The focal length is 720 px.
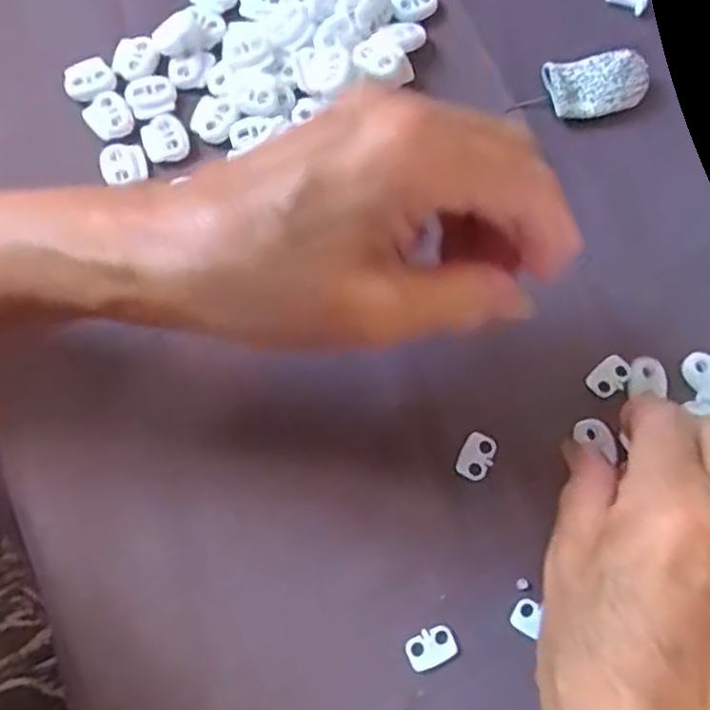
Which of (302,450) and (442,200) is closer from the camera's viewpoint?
(442,200)

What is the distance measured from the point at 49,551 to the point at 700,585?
22.2 cm

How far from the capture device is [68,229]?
202mm

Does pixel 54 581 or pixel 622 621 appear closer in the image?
pixel 622 621

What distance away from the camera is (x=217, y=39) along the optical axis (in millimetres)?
335

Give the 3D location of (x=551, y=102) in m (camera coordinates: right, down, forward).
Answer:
(0.090, -0.116, 0.332)

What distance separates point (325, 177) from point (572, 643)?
153mm

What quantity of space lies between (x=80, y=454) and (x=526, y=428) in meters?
0.18

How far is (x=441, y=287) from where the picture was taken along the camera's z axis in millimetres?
204

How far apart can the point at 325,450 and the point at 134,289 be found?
0.389 ft

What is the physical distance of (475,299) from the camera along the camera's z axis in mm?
211

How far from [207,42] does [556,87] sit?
16.2 cm

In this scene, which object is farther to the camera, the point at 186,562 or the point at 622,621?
the point at 186,562

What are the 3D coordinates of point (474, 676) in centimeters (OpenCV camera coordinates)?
(4.5, 12.1, 27.1)

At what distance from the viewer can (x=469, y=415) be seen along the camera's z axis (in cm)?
29.6

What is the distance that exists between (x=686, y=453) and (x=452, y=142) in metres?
0.12

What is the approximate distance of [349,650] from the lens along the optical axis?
0.896ft

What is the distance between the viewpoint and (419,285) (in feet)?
0.66

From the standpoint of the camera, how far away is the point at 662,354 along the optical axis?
0.30 meters

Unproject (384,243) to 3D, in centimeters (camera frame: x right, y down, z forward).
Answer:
(0.8, -3.0, 19.4)

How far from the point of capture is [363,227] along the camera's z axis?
0.19 m
